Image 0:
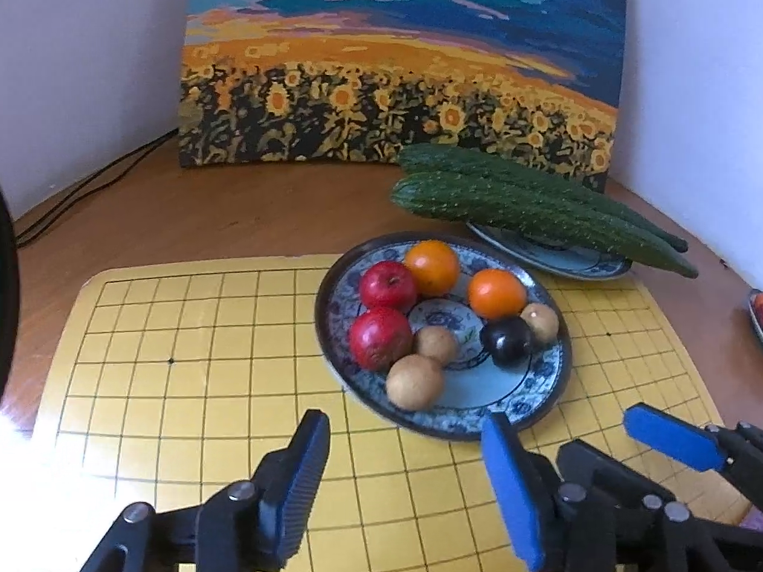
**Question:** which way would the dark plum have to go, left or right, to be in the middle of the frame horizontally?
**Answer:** left

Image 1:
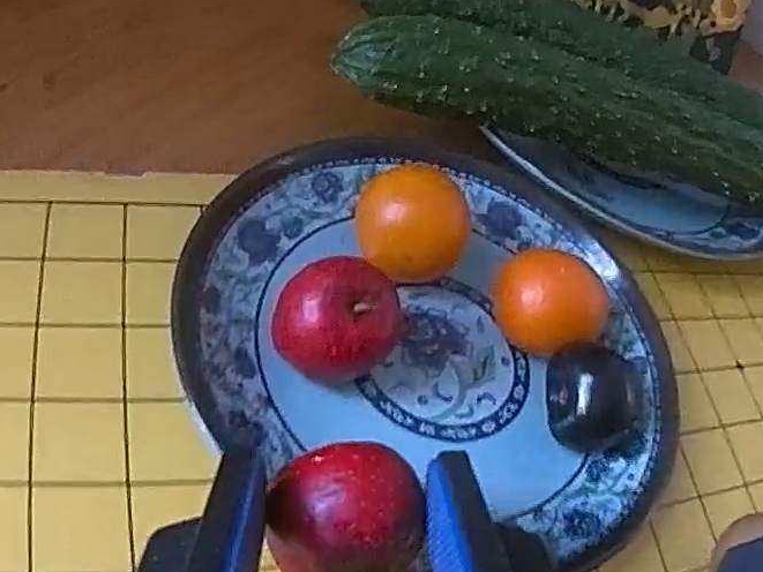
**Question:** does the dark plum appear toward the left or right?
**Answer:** right

